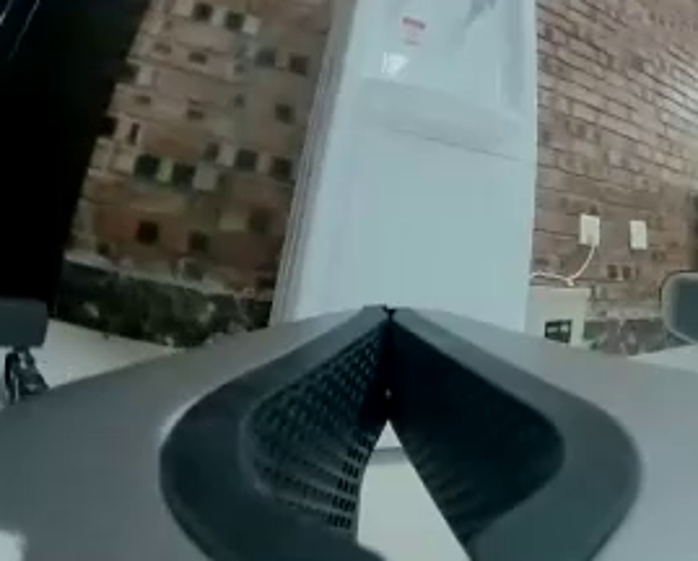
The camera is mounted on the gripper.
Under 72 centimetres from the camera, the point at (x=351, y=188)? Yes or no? yes
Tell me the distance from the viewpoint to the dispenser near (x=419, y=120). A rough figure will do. ~42 centimetres
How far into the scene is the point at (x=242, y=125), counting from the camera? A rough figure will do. ~73 centimetres
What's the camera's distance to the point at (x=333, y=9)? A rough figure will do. ~74 centimetres
